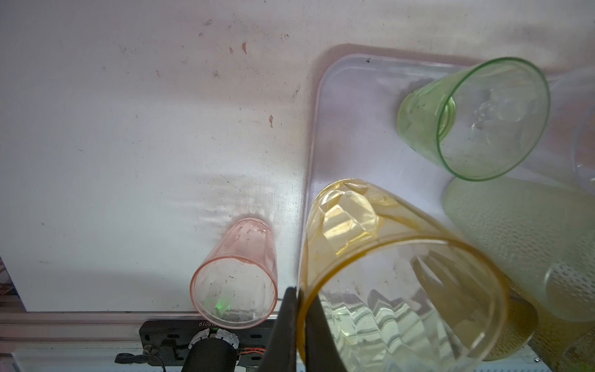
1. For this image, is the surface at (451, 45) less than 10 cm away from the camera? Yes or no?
no
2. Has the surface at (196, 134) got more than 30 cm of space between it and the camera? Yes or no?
no
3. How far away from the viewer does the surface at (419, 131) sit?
15.6 cm
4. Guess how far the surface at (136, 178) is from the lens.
22.2 cm
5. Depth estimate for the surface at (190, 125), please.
20.7 cm
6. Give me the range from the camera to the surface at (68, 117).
20.2 cm
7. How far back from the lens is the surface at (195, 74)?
19.3 cm
